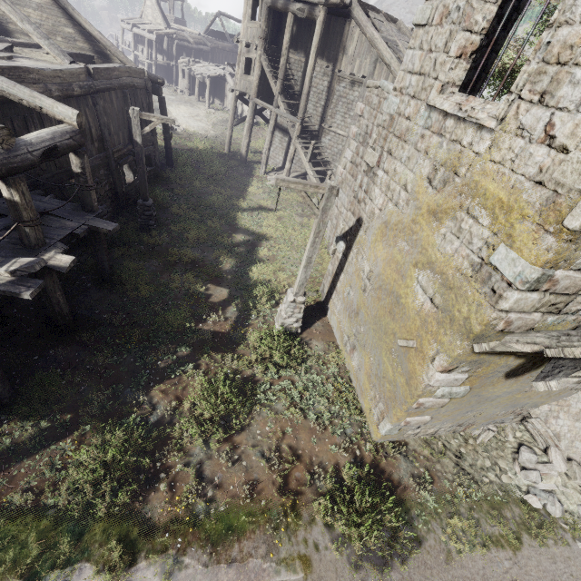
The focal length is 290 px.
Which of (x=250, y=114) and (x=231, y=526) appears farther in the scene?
(x=250, y=114)

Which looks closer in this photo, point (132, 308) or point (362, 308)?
point (362, 308)

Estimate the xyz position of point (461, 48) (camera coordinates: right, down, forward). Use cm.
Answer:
(316, -447, 536)

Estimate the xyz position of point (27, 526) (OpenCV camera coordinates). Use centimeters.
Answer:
(-470, 423, 520)

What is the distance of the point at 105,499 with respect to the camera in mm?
5863

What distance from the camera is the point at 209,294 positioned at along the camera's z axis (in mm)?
11055

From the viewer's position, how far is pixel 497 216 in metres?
4.46

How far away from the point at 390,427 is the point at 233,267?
8.63 meters

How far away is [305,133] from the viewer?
20578 mm

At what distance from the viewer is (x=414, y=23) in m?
6.63

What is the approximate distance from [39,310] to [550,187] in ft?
40.5

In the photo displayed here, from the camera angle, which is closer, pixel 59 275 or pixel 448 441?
pixel 448 441

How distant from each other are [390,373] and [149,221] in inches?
475

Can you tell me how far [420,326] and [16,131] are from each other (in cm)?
1201

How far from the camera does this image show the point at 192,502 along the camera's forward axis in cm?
593

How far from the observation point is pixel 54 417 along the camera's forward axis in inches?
269

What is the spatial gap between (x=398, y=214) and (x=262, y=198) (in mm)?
13344

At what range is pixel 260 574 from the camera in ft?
16.9

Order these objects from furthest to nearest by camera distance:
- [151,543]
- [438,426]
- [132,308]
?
[132,308]
[438,426]
[151,543]

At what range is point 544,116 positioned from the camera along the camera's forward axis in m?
3.90

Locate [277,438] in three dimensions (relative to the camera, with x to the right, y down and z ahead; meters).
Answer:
(-0.32, 3.63, 7.15)

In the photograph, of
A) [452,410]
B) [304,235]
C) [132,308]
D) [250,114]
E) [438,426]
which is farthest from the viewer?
[250,114]

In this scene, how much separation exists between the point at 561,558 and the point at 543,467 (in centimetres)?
181
